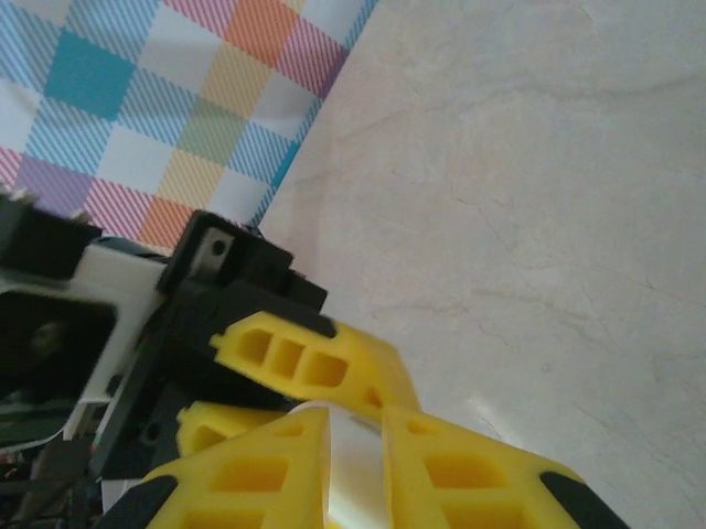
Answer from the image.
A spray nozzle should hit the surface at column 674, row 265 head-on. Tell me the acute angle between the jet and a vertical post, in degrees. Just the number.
0
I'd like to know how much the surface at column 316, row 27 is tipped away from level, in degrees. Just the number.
90
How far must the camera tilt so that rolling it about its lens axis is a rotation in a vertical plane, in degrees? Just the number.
40
